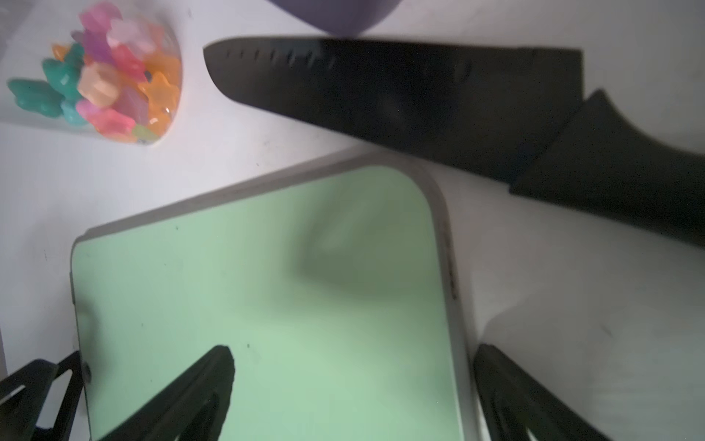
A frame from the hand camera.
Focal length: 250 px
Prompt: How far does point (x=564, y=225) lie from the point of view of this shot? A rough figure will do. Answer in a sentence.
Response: The depth is 9 cm.

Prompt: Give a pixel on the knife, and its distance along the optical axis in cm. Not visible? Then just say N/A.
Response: (x=400, y=99), 10 cm

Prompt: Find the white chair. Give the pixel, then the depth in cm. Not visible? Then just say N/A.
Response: N/A

